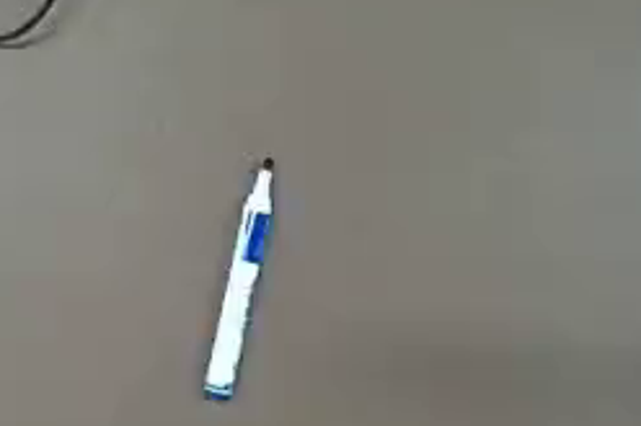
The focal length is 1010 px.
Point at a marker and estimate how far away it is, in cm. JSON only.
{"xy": [259, 207], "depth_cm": 54.9}
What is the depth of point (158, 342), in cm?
56.6
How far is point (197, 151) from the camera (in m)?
0.554
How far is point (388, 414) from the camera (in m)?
0.574
